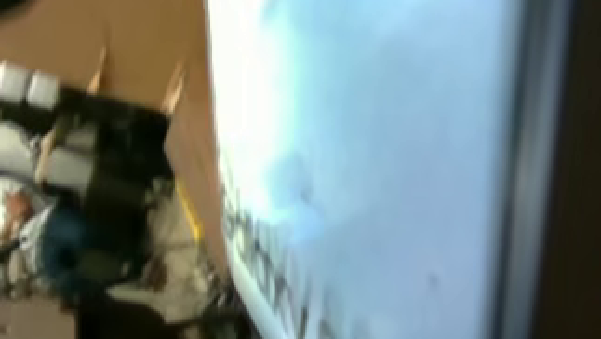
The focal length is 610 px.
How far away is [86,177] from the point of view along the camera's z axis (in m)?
4.377

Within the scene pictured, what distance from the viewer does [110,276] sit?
11.926 feet

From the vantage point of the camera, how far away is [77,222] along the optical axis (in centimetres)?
367.9

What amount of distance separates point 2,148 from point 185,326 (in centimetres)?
435.9

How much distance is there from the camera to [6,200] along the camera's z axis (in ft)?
12.145

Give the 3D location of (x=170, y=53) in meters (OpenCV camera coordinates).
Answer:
(-0.181, -0.162, 0.885)

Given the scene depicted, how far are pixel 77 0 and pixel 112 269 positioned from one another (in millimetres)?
3039

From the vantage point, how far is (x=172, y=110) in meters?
0.908

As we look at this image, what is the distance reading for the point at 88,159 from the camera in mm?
4440

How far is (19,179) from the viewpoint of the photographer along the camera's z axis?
4.317 meters

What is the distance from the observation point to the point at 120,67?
87.2 centimetres

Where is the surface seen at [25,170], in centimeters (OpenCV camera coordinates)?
(-190.7, 1.6, 436.8)

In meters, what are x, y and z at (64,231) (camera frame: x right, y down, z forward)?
(-1.361, 0.368, 3.589)

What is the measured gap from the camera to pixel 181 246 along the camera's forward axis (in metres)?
3.455

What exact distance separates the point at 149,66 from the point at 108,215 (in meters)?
3.143

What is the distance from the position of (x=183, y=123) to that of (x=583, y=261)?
2.190ft
